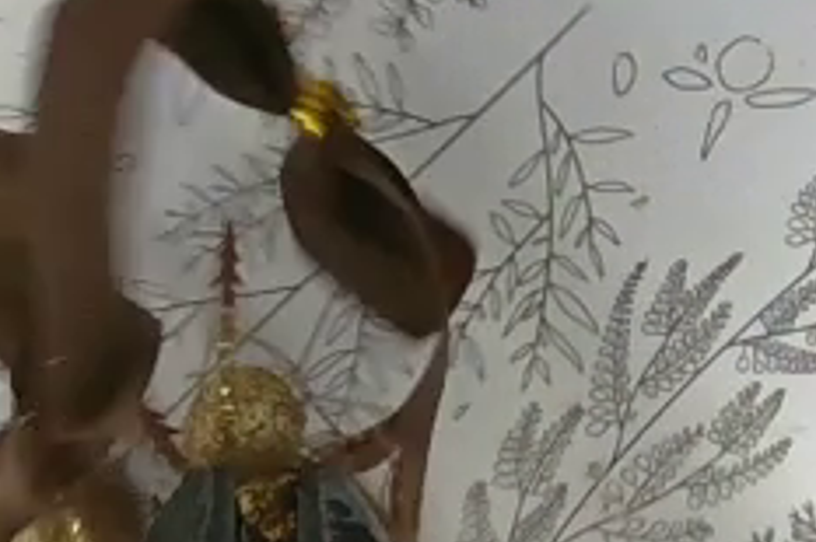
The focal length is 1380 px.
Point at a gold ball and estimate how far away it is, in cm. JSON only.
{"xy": [243, 424], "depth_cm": 15.3}
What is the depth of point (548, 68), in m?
0.21
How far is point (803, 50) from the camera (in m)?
0.20
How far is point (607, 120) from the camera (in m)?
0.21
